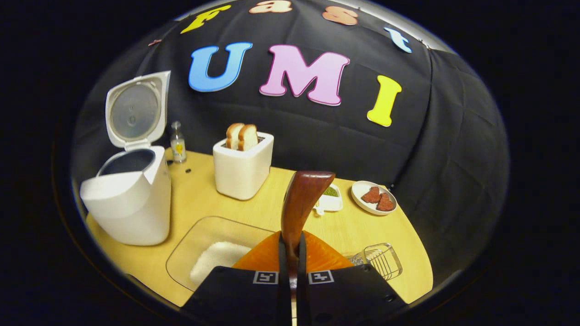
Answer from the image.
more distant of the surface at (304,144) / the table at (198,195): the surface at (304,144)
point-to-point distance the spoon at (300,204)–the white toaster at (242,168): 0.276 m
the white toaster at (242,168) distance to camera: 0.344 m
estimated depth of the spoon at (300,204): 0.097 m
the surface at (191,102) ↔ the table at (198,195) distance: 0.529 m
direct distance the surface at (381,213)–the surface at (197,186): 0.600 m
far object the surface at (381,213) vs the surface at (191,102): the surface at (191,102)
